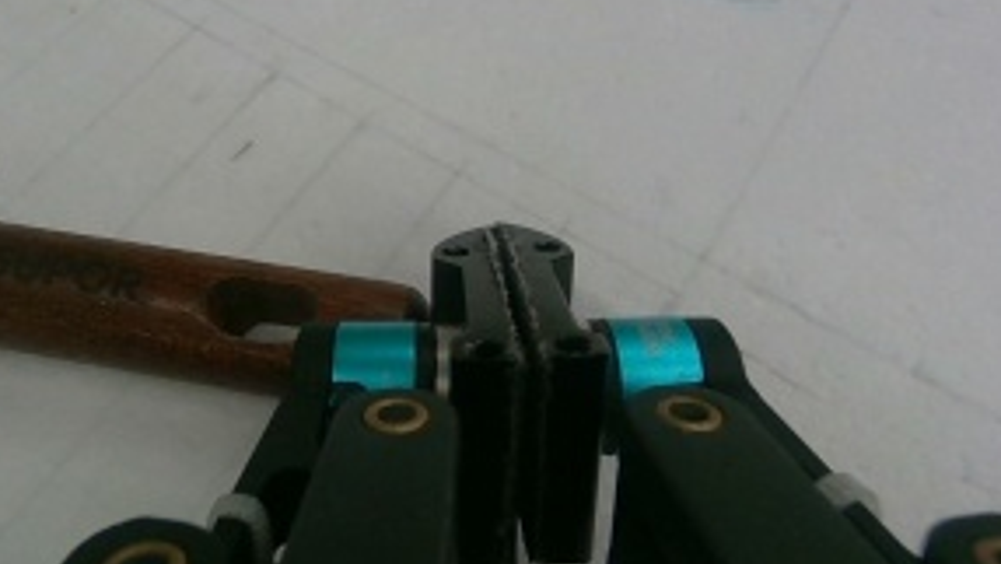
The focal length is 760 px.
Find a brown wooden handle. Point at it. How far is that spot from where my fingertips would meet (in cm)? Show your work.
Where the fingertips would meet: pixel (476, 309), depth ≈ 11.2 cm
Brown wooden handle: pixel (145, 310), depth ≈ 9.7 cm
Forward = object depth − fingertip depth = 9.7 − 11.2 = -1.5 cm
Right of the fingertips ≈ -4.3 cm
Down from the fingertips ≈ -0.1 cm
Straight-line distance = √(forward² + right² + down²) = √((-1.5)² + (-4.3)² + (-0.1)²) = 4.6 cm
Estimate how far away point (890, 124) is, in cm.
12.9
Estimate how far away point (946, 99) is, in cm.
13.1
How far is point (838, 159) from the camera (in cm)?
12.6
